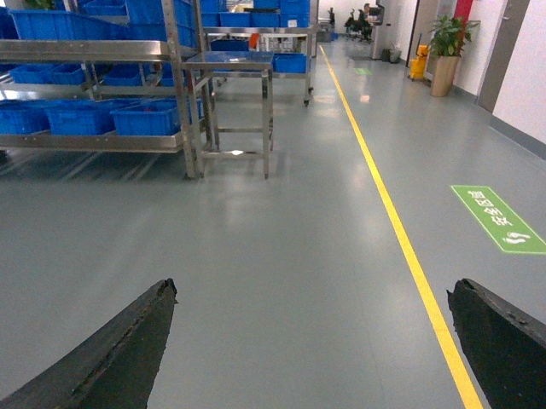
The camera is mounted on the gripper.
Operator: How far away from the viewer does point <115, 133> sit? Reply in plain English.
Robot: Looks like 2.26 m.
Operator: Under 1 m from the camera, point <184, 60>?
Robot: No.
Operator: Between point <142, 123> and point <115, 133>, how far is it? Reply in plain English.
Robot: It's about 0.25 m.
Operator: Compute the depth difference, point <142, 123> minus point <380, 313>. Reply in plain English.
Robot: By about 0.75 m.
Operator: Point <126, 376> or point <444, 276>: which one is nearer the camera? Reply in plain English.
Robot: Point <126, 376> is in front.
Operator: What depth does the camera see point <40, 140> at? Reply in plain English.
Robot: Depth: 2.19 m.
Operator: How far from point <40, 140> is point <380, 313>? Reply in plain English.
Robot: 2.28 m
